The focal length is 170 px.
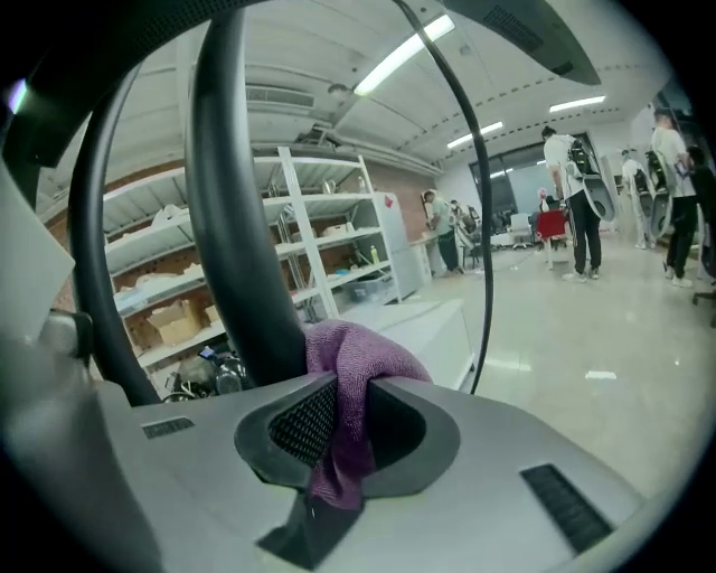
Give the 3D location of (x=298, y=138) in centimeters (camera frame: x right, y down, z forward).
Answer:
(-78.6, -208.7, 182.7)

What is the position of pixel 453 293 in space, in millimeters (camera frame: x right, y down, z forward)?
(1302, 67, 2052)

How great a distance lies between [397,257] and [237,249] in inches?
91.45

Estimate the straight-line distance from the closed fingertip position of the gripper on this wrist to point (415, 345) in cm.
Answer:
56.6

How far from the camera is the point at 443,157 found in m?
3.81

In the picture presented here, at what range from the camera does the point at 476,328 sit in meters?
1.20

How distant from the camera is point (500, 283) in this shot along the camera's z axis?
1.83m

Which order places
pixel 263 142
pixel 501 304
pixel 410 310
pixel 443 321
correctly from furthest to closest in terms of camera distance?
pixel 263 142 > pixel 501 304 > pixel 410 310 > pixel 443 321

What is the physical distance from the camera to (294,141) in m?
1.85

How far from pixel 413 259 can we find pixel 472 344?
1.76m

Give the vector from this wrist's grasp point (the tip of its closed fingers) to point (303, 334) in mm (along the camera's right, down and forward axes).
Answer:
(-31, -20, 14)

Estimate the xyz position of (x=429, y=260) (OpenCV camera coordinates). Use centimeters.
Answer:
(142.2, -54.8, 307.5)

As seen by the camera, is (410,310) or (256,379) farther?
(410,310)

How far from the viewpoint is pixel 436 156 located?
371.6cm

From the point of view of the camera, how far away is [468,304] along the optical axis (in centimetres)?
162.9

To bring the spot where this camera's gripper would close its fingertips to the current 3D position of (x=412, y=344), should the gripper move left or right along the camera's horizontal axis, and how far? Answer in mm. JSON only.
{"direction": "right", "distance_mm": 226}

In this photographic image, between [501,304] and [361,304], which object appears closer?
[501,304]

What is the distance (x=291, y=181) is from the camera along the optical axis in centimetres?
134.9

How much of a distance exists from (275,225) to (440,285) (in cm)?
251.9

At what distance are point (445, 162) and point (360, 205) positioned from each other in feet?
13.65

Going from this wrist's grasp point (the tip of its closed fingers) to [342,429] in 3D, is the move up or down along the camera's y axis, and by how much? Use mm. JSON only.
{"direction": "down", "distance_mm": 41}

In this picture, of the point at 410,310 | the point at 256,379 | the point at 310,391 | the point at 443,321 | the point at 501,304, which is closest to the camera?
the point at 310,391

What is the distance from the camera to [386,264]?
2057mm

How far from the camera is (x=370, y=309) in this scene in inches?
52.74

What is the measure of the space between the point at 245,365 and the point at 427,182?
19.039ft

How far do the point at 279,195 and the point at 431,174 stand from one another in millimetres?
4669
